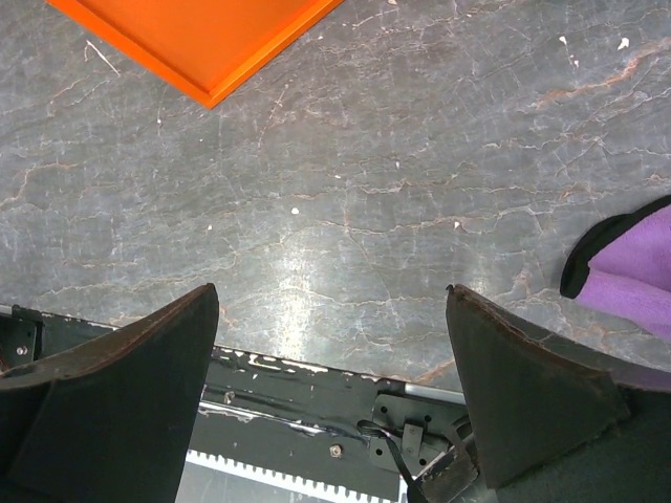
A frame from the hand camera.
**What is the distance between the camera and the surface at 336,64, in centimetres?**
approximately 40.8 centimetres

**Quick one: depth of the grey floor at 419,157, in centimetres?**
approximately 38.5 centimetres

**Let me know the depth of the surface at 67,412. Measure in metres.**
approximately 0.067 metres

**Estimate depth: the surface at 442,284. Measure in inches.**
approximately 14.9 inches

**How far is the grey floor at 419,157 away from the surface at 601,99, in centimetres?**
approximately 15.9 centimetres

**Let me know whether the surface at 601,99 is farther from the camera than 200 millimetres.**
yes

